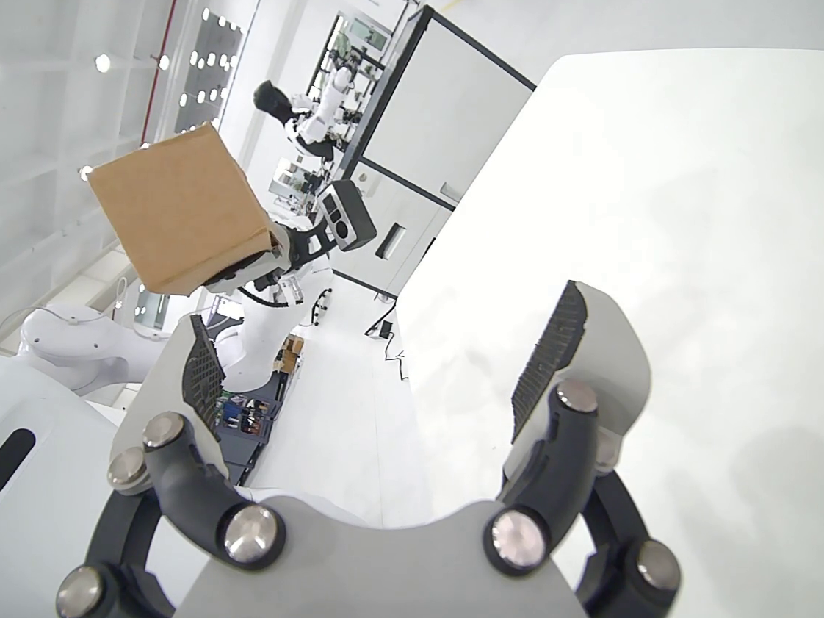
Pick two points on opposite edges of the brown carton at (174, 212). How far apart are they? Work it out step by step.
True size ≈ 8.5 cm
Edge pixels: (121, 243), (243, 174)
Size in pixels = √((243 - 121)² + (243 - 174)²) = 140 px
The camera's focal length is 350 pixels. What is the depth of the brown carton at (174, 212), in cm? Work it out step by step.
Depth = focal length · true size / size in pixels = 350 · 8.5 / 140 = 21.2 cm
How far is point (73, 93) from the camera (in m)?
4.52
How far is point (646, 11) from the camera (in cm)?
138.9
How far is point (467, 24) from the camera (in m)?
3.65
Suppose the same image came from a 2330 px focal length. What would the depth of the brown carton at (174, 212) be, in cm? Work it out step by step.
Depth = focal length · true size / size in pixels = 2330 · 8.5 / 140 = 141.5 cm
